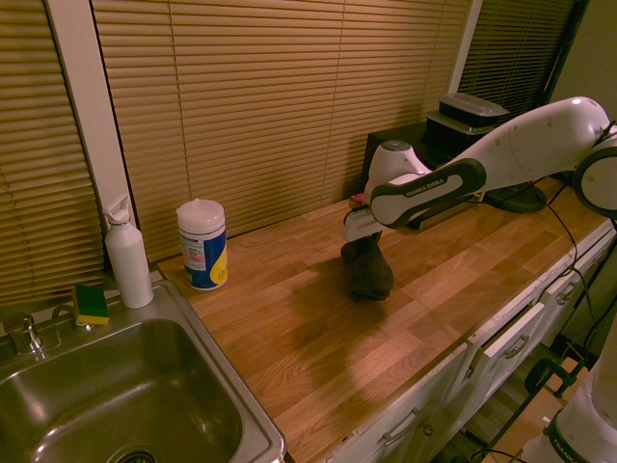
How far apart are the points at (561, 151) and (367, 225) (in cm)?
46.8
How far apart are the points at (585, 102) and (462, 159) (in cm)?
18.4
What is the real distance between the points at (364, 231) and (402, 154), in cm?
22.9
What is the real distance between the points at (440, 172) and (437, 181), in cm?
1.8
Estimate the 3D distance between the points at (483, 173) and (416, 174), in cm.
19.4
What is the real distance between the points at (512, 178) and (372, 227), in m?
0.394
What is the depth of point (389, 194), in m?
0.770
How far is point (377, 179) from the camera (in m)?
0.884
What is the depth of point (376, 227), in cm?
99.5
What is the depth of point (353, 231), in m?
0.953
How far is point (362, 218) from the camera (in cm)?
94.1
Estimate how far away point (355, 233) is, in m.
0.966
